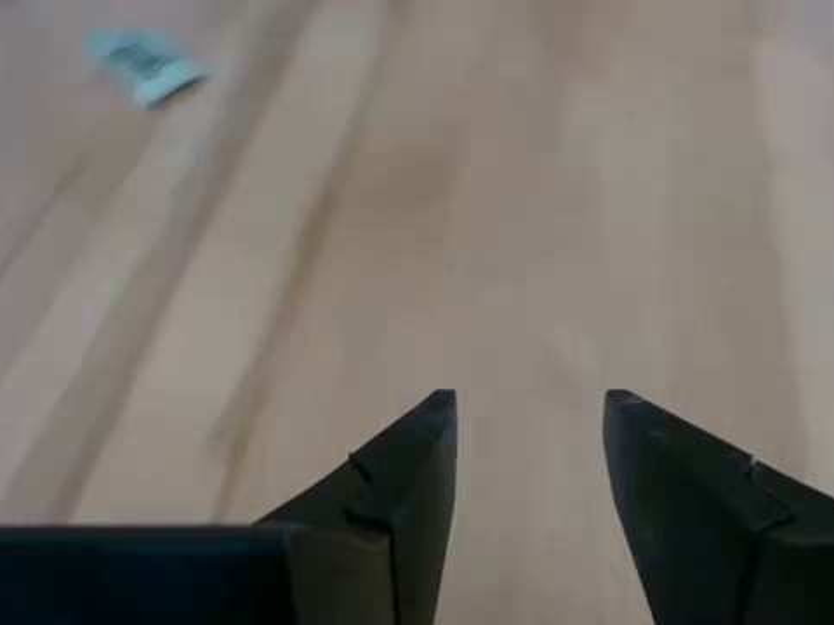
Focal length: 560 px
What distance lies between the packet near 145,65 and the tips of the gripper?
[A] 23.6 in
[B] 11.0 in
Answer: [B] 11.0 in
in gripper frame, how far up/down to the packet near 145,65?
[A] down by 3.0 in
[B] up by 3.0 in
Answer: [B] up by 3.0 in
